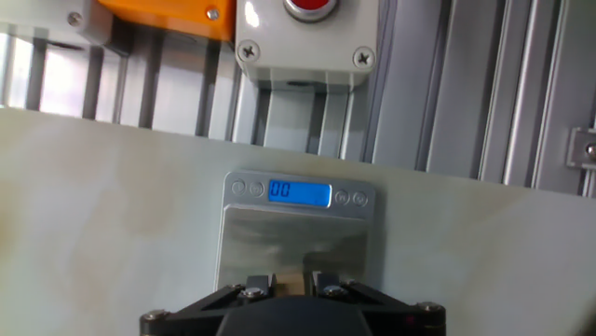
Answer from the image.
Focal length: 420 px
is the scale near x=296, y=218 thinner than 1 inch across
No.

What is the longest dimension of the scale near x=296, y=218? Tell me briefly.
3.9 inches or so.

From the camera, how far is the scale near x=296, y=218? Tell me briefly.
Around 11.1 inches.

